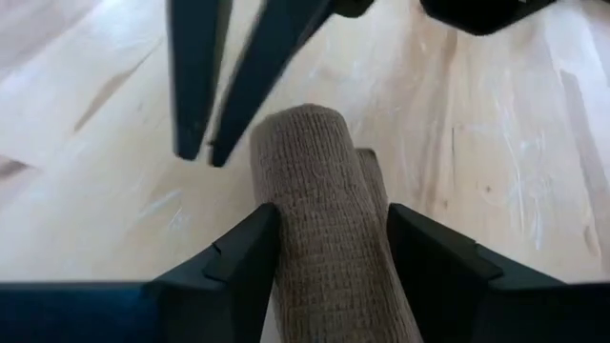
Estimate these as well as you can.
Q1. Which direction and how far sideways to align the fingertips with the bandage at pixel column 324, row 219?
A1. left by 0.3 cm

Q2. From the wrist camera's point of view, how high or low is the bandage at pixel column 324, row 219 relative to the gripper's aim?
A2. up by 0.3 cm

